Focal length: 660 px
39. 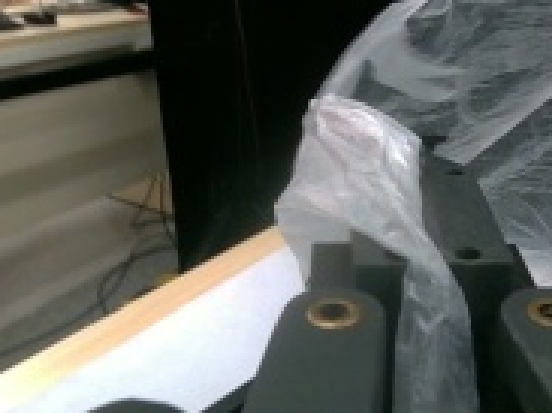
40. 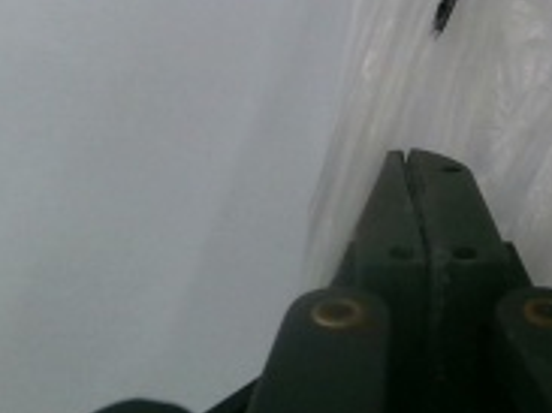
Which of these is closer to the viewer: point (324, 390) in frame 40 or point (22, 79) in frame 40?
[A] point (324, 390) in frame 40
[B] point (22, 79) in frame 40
[A] point (324, 390) in frame 40
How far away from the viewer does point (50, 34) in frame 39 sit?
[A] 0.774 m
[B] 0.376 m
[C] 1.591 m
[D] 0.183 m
[C] 1.591 m
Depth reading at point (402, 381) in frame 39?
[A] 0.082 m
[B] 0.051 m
[A] 0.082 m
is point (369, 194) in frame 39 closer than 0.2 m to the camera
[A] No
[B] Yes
[B] Yes
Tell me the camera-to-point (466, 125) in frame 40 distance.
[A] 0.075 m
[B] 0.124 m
[B] 0.124 m
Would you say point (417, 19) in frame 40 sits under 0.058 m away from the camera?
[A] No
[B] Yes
[A] No
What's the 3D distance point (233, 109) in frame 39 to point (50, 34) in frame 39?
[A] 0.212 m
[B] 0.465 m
[B] 0.465 m
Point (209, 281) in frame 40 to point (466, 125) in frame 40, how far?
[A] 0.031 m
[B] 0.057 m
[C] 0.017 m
[B] 0.057 m
